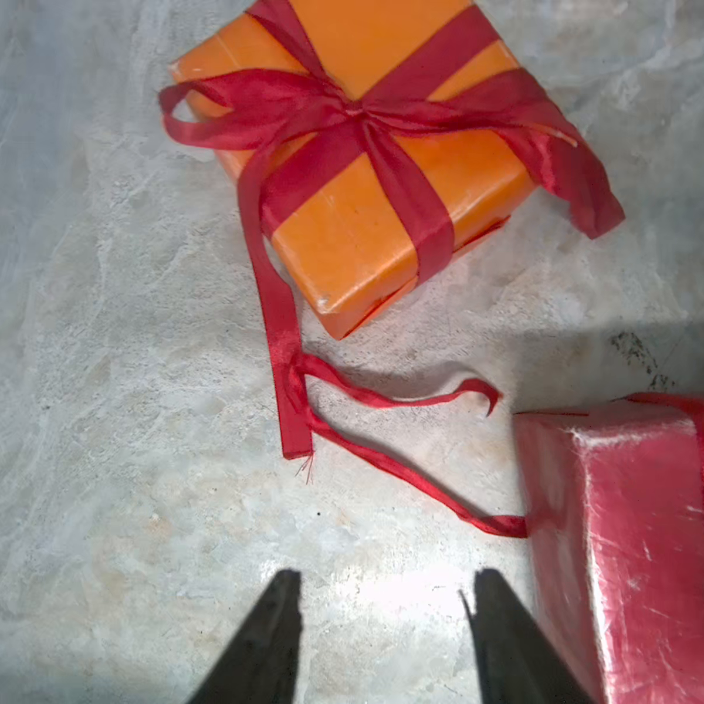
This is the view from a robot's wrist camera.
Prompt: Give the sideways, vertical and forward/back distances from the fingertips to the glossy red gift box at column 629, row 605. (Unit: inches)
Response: right 4.0; down 2.8; forward 1.6

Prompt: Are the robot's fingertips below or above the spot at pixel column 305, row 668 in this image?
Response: Above.

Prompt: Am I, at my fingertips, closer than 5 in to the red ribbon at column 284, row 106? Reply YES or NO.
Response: NO.

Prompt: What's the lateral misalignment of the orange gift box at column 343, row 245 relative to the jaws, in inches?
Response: left 0.7

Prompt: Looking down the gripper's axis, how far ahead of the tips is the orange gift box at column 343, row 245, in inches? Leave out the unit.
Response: 4.4

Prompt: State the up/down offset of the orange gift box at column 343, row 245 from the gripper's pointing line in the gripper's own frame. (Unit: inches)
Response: up 2.0

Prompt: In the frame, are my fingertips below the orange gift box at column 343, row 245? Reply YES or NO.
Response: YES.

